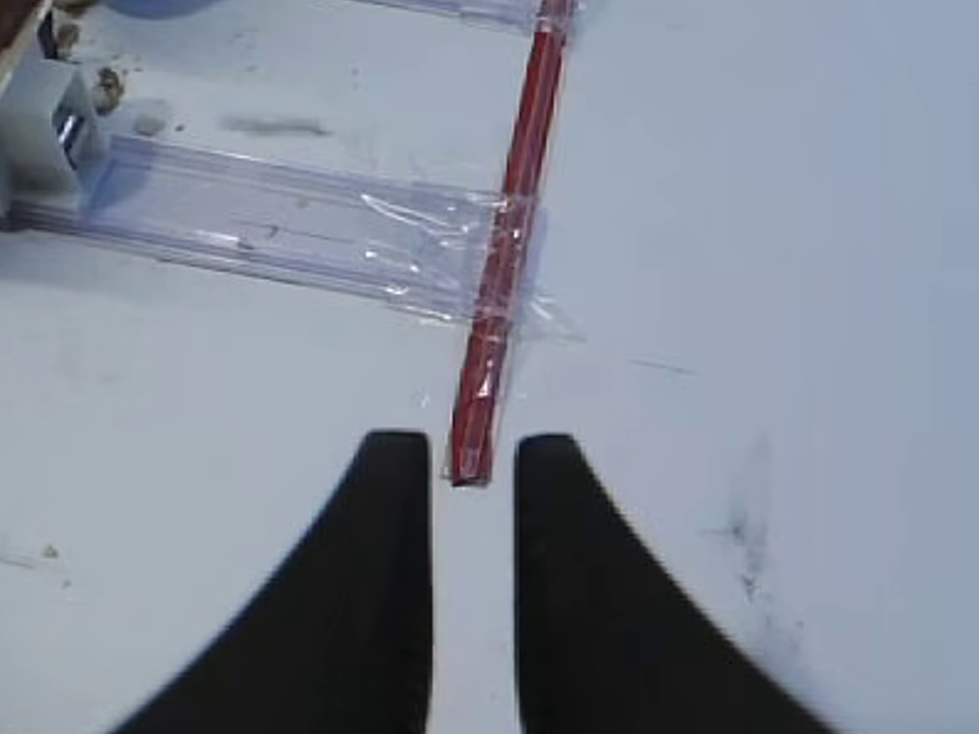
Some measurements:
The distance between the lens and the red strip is 0.375 metres.
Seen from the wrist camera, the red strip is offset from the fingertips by 0.023 metres right.
